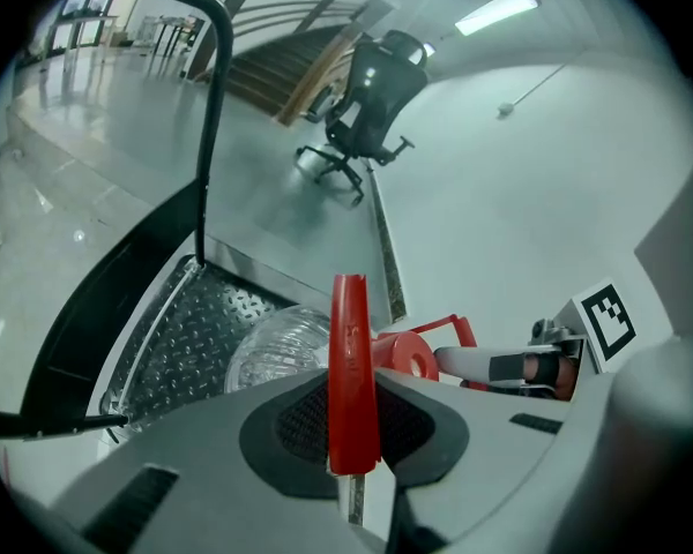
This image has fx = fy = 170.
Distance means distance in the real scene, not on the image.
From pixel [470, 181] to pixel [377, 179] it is 1.382 meters.
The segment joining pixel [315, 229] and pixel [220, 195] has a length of 0.470 meters.
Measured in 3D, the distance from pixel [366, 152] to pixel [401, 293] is 0.942 meters.
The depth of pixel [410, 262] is 0.940 meters.
